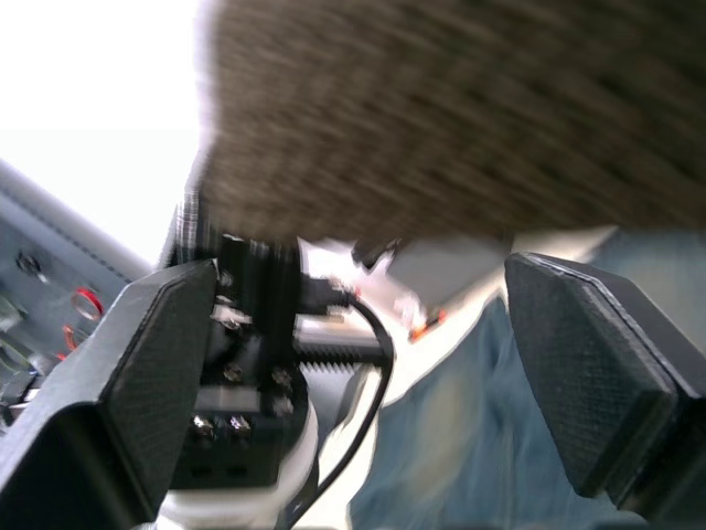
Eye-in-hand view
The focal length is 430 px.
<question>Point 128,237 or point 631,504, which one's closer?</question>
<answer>Point 631,504.</answer>
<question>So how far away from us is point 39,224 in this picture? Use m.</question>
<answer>0.752 m.</answer>
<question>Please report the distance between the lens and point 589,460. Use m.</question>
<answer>0.068 m.</answer>
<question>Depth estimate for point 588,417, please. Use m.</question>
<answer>0.069 m.</answer>
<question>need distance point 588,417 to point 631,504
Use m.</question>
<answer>0.013 m.</answer>
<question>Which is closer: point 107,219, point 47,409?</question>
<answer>Point 47,409.</answer>
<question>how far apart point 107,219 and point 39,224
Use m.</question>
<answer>0.115 m.</answer>
